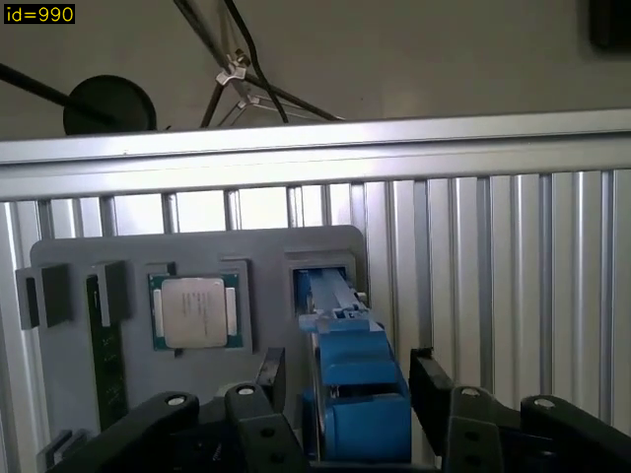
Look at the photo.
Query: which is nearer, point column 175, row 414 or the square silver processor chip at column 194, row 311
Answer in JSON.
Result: {"estimate": "point column 175, row 414"}
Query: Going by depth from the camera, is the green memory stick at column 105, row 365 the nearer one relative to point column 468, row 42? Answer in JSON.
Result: {"estimate": true}
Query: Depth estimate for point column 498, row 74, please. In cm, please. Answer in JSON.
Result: {"estimate_cm": 107.3}
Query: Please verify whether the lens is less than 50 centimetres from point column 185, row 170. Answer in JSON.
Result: {"estimate": true}
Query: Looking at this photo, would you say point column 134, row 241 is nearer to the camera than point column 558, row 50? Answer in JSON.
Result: {"estimate": true}
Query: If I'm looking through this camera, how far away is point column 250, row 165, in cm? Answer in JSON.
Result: {"estimate_cm": 24.4}
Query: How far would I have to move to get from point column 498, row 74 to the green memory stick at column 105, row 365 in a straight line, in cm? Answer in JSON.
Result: {"estimate_cm": 118.3}
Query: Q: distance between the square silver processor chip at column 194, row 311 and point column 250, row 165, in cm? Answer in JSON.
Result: {"estimate_cm": 9.6}
